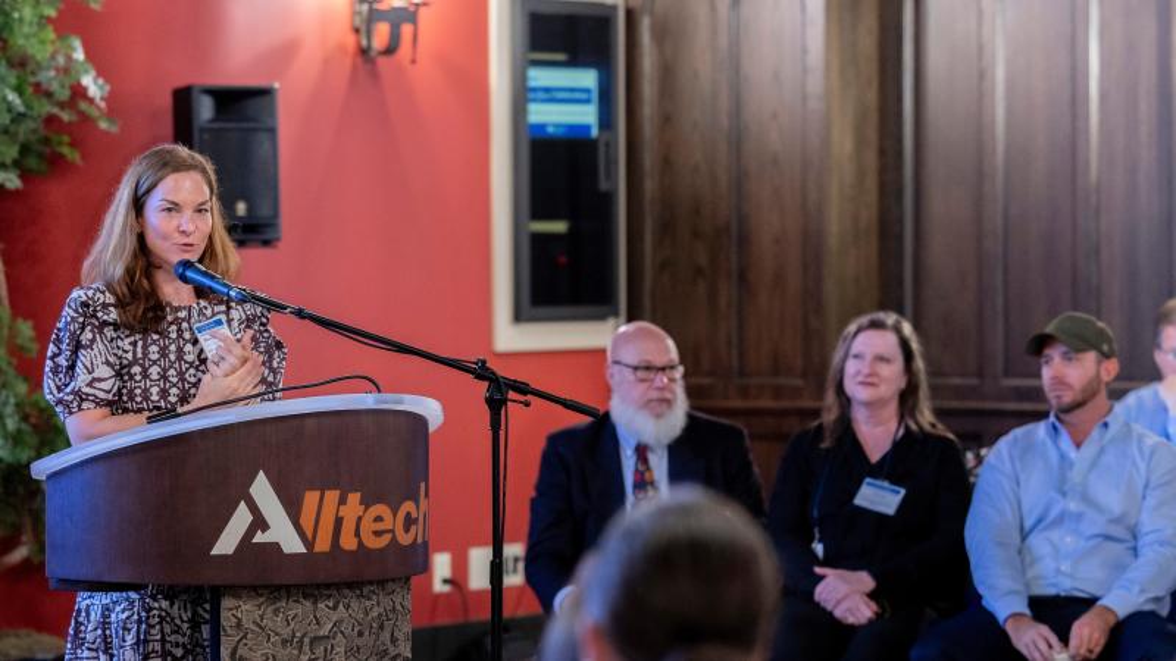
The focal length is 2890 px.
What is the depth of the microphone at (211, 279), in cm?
464.8
